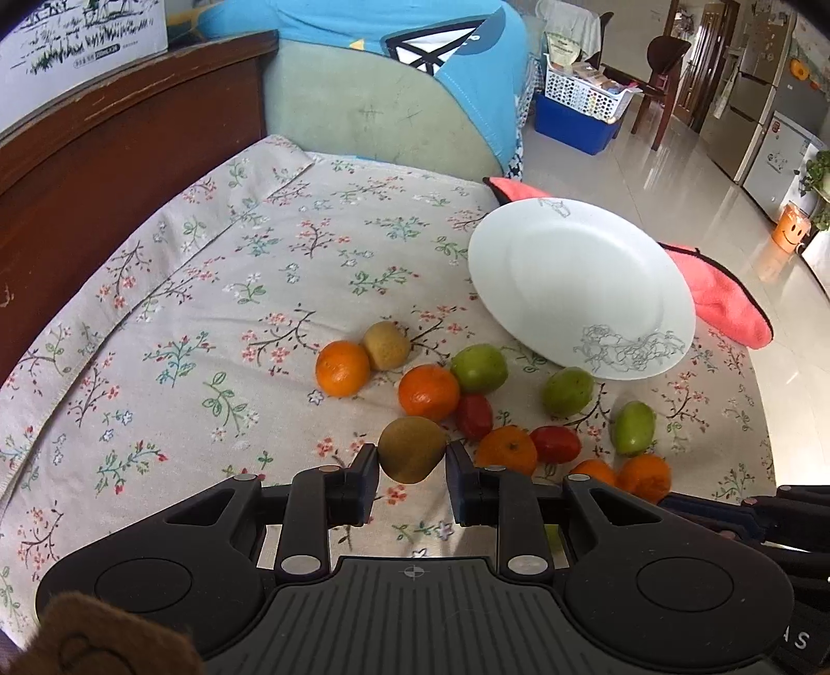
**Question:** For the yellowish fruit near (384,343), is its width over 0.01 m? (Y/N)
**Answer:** Y

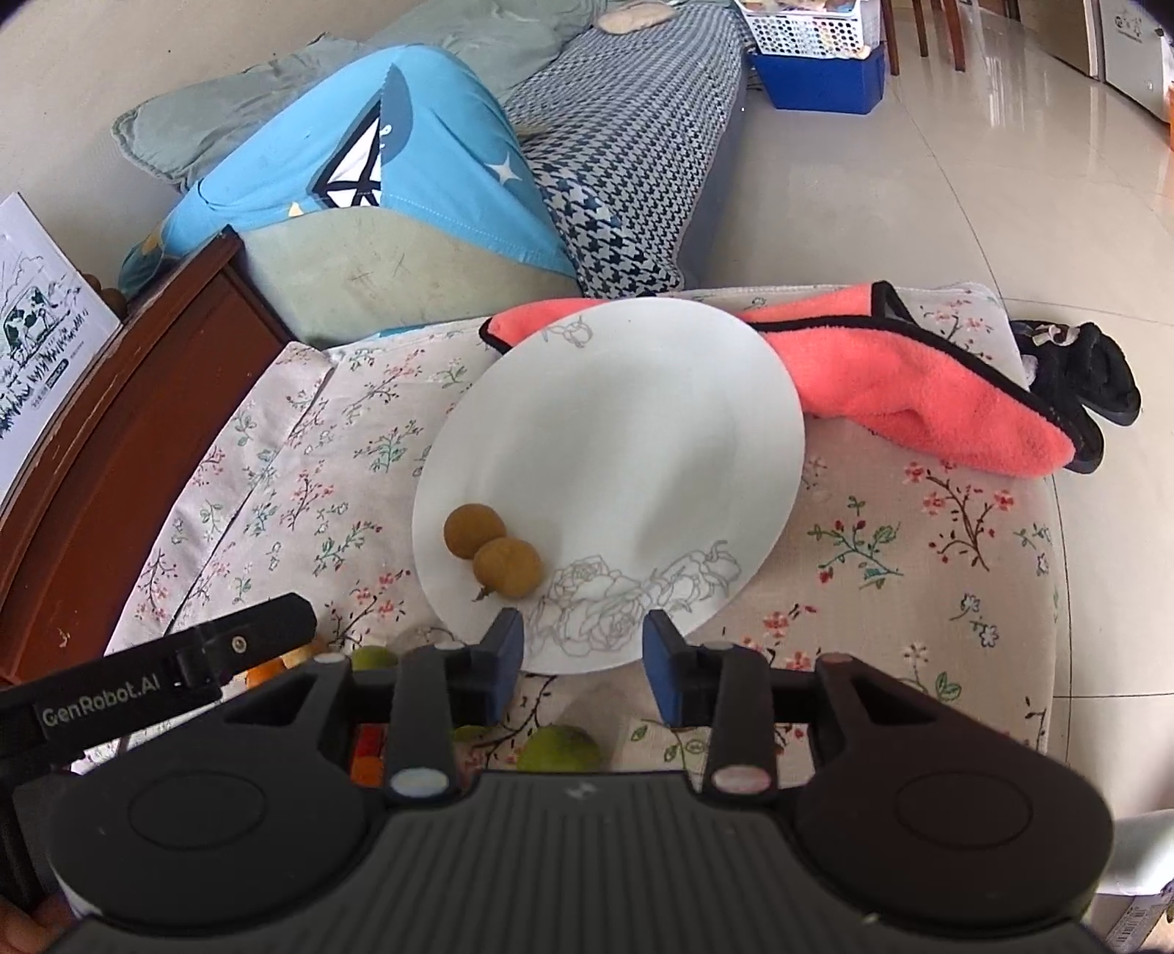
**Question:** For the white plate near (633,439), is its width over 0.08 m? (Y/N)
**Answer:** Y

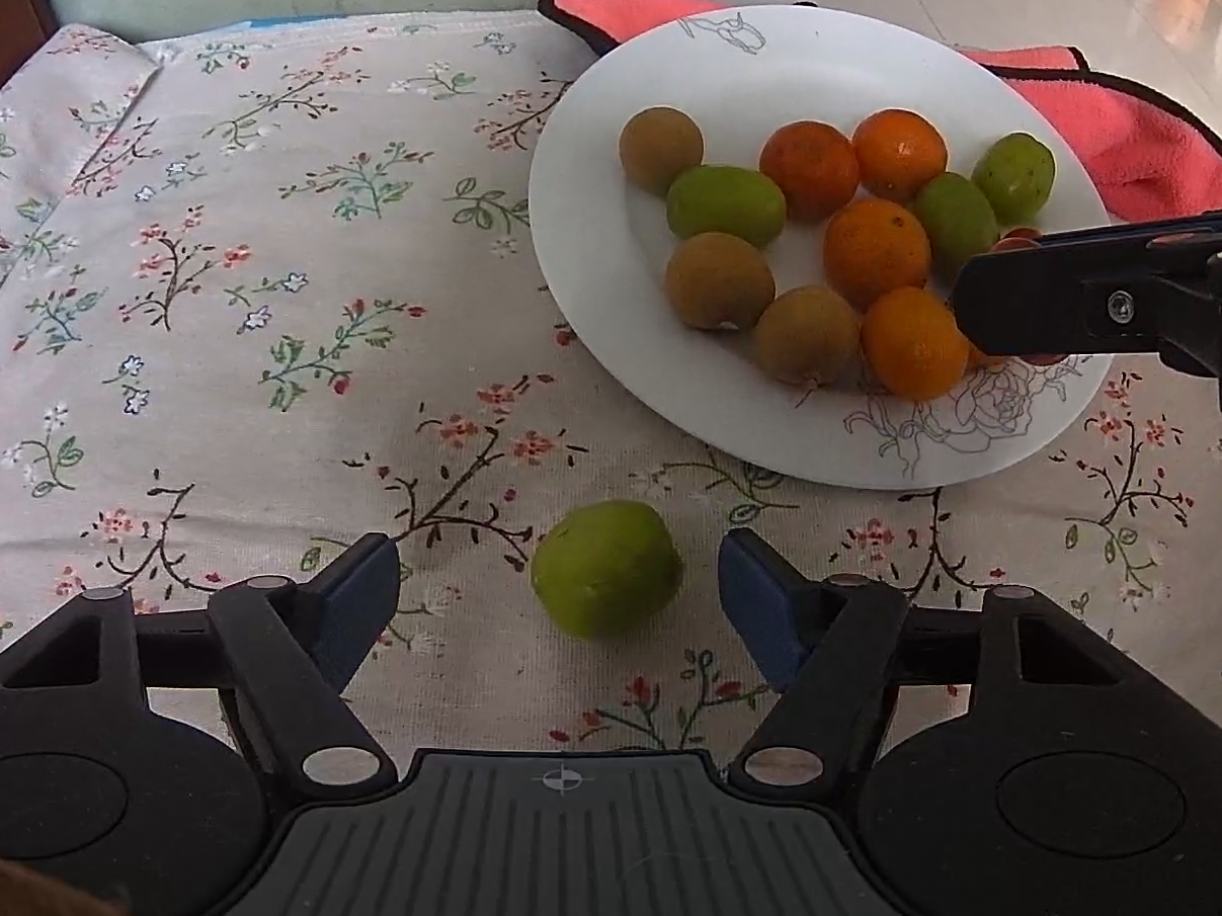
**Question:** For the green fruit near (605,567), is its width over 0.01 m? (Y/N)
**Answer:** Y

